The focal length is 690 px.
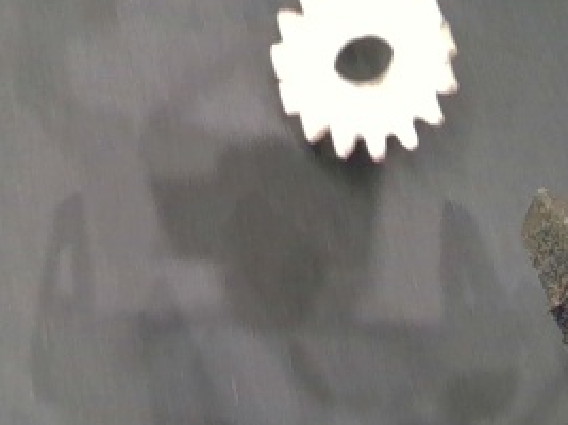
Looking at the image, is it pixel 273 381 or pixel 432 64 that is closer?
pixel 432 64

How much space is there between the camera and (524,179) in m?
0.198

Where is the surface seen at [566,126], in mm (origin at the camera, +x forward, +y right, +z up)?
(198, 76, 23)

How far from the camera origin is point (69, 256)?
18.7 cm

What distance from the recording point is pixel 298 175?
0.192 meters

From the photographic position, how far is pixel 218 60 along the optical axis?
188mm

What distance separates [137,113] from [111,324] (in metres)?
0.059

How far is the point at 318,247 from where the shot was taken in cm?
19.4

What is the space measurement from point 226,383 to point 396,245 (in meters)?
0.061

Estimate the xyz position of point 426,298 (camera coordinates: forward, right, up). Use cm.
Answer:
(19.7, 3.9, -2.4)

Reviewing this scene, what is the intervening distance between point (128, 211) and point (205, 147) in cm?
2.8

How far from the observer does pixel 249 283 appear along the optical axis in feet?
0.632

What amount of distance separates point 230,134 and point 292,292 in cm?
4.7

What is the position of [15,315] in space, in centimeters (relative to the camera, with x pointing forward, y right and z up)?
(18.7, -7.6, -2.9)

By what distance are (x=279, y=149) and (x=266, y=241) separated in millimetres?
25

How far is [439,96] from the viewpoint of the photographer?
0.637 ft

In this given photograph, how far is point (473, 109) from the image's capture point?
0.195 metres

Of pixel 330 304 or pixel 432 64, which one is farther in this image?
pixel 330 304

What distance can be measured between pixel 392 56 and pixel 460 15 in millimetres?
35

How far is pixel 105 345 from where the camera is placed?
0.622ft

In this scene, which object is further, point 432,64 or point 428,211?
point 428,211
